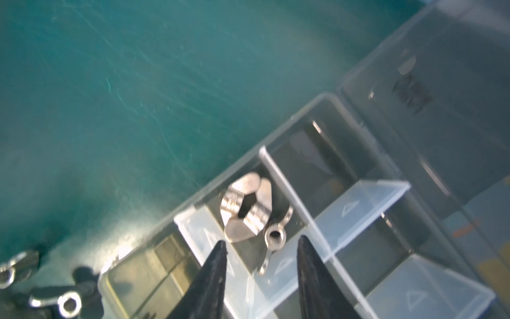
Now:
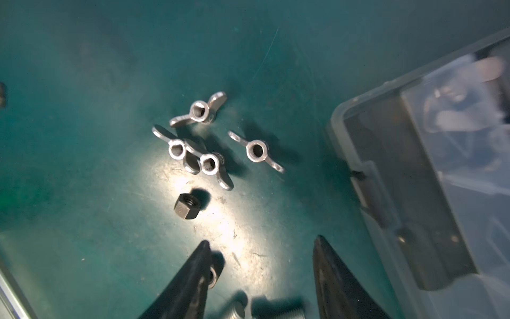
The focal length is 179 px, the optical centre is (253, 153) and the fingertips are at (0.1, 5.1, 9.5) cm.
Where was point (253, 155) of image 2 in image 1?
[66, 309]
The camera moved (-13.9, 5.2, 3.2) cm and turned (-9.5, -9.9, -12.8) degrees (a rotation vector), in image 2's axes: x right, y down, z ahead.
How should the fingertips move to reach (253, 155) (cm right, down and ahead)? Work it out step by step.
In image 1: (66, 309)
Lens distortion: small
With the camera's turn undone = (66, 309) rotated by (9.5, 9.9, 12.8) degrees = (115, 216)
Shift in x = 115 - 253 = -138 px
Pixels from centre = 115 - 253 = -138 px
Depth = (focal length · move right - pixels from centre · move ahead) / shift = (179 · (-13.9) - (-138) · 3.2) / (-138) = (-2488.1 - (-441.6)) / (-138) = -2046.5 / (-138) = 14.8 cm
Right of the camera = (x - centre x) · depth / focal length = (253 - 253) · 14.8 / 179 = 0.0 cm
Down from the camera = (y - centre y) · depth / focal length = (155 - 153) · 14.8 / 179 = 0.2 cm
From the fingertips = (right, down, depth) - fingertips = (0.0, 0.2, 14.8) - (0.1, 5.1, 9.5) = (-0.1, -4.9, 5.3) cm
Between the fingers? no
